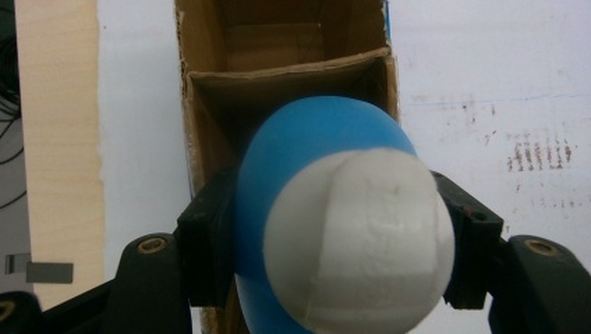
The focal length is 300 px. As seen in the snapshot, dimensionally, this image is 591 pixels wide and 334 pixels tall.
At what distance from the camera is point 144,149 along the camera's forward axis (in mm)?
306

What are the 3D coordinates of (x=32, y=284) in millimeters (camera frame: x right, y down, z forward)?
(-274, 122, 313)

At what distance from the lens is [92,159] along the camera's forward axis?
311mm

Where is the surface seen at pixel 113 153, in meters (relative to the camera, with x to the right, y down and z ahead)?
(-0.185, -0.014, 0.305)

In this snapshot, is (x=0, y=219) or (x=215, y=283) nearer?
(x=215, y=283)

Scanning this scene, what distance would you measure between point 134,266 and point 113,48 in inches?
12.58

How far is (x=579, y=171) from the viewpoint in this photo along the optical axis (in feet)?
1.061

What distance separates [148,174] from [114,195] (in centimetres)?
4.0

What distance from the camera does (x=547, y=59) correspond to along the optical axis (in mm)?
321

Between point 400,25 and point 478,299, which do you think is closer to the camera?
point 478,299

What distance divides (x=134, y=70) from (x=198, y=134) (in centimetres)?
21.4

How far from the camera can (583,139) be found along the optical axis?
32.3 centimetres

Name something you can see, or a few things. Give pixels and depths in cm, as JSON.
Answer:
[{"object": "white cap", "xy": [335, 230], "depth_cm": 5.7}]

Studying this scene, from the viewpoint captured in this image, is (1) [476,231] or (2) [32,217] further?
(2) [32,217]

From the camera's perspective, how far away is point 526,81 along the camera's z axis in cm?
32.0

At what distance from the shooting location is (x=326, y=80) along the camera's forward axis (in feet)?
0.536

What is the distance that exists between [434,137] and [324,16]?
165 mm

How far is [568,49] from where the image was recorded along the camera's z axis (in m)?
0.322
